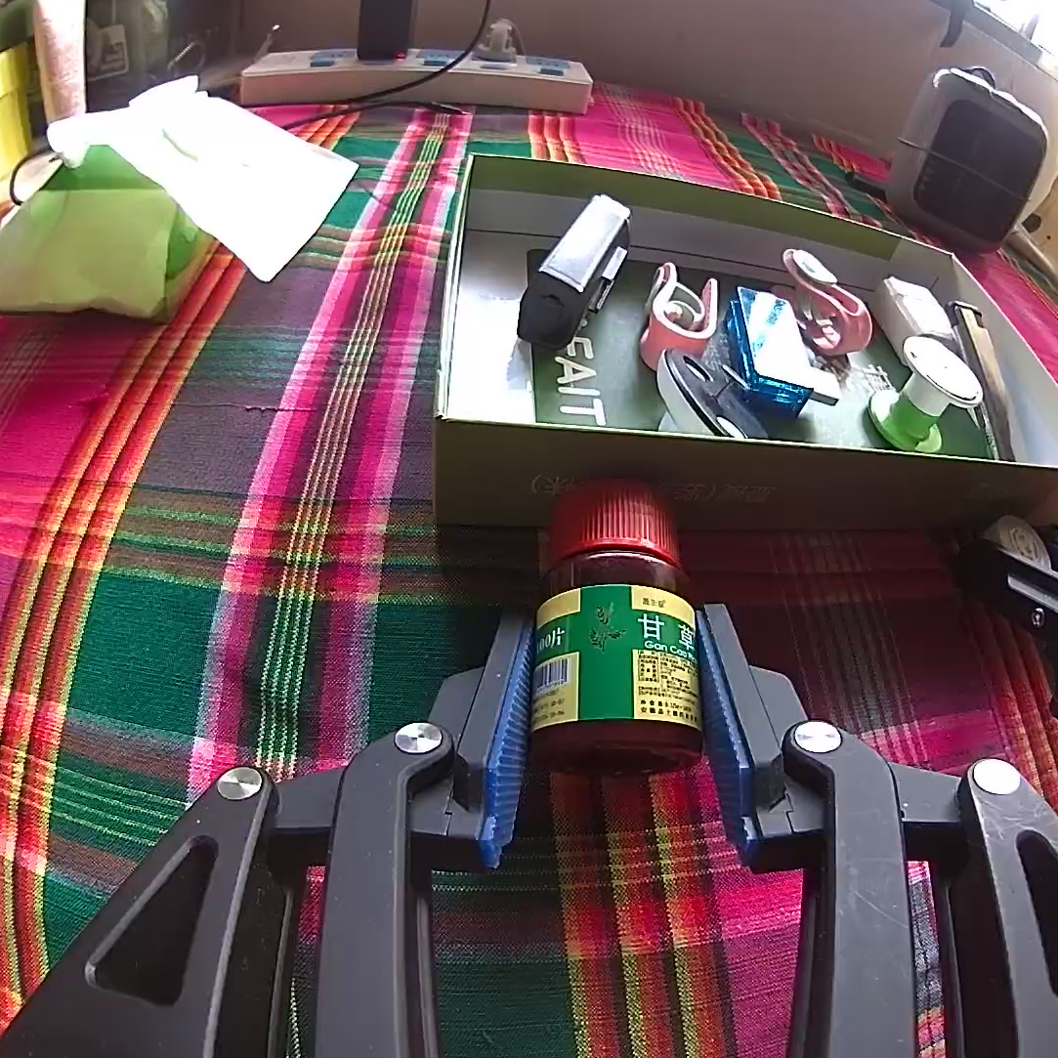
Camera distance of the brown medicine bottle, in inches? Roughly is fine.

4 inches

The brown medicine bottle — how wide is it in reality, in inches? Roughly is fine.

1 inch

